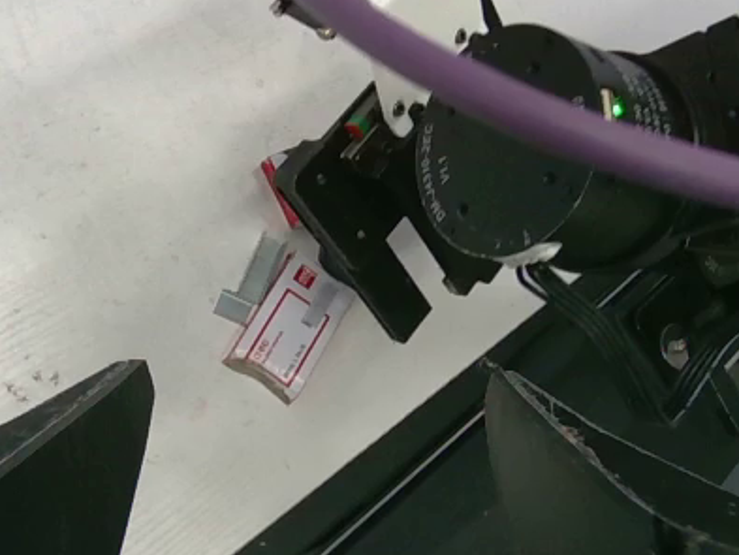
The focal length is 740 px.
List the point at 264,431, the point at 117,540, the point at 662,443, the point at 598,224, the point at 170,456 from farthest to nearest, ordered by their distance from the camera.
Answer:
the point at 662,443 > the point at 264,431 > the point at 170,456 > the point at 598,224 > the point at 117,540

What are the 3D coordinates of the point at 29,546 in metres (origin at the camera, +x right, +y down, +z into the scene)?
(-0.044, 0.034, 0.091)

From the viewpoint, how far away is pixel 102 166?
1.154ft

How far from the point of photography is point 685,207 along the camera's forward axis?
0.645 feet

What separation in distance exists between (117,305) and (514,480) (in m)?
0.260

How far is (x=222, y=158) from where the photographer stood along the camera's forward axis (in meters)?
0.379

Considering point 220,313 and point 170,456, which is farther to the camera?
point 220,313

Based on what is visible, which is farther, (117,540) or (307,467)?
(307,467)

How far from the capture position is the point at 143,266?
13.79 inches

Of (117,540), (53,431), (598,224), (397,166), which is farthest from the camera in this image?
(397,166)

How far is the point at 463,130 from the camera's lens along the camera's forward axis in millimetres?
186

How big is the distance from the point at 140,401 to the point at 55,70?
26.5cm

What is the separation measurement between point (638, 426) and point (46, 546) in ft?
1.386

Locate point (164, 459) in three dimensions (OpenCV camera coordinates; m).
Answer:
(-0.095, 0.084, 0.336)

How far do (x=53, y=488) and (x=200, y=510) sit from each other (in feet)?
0.833

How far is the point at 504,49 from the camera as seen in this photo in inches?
6.98

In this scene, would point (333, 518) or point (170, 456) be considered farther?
point (333, 518)

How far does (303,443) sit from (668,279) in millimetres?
264

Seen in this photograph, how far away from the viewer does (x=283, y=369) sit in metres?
0.369

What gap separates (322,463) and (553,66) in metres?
0.253

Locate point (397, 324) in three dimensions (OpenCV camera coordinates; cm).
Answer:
(1.2, 2.0, 31.6)

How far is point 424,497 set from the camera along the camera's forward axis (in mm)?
391

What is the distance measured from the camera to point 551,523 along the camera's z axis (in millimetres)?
101
